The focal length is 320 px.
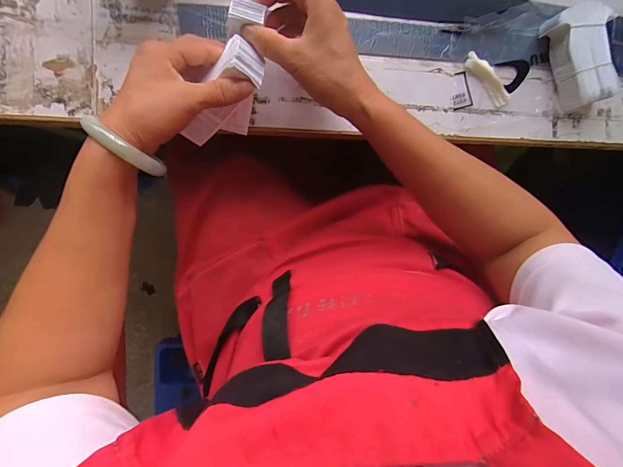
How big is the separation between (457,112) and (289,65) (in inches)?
8.96

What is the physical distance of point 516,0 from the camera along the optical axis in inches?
14.50

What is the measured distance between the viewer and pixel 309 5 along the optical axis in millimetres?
267

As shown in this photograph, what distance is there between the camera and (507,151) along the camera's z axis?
2.581ft

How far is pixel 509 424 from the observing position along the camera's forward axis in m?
0.166

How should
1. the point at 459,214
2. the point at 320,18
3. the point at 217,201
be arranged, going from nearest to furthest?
the point at 320,18 < the point at 459,214 < the point at 217,201

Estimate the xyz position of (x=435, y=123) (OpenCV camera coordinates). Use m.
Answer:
(0.151, -0.134, 0.385)

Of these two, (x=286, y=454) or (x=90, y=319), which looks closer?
(x=286, y=454)

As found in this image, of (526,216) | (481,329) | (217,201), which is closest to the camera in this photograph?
(481,329)

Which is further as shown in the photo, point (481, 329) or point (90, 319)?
point (90, 319)

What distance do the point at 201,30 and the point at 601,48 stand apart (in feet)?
1.499

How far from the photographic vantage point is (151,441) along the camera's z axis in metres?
0.220

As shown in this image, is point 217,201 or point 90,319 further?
point 217,201

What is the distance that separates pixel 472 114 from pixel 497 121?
0.033 m

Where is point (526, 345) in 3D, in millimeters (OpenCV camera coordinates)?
(140, 73, 209)

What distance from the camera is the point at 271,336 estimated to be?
29.1 centimetres

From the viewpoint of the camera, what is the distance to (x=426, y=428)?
0.584 feet

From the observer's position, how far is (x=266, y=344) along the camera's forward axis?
0.288 m

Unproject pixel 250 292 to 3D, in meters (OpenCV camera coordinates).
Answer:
(-0.070, 0.068, 0.383)

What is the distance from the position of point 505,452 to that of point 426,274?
0.187 m

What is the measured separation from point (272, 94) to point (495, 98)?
0.272 m

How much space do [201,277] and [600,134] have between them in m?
0.546

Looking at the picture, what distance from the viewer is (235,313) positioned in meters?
0.380
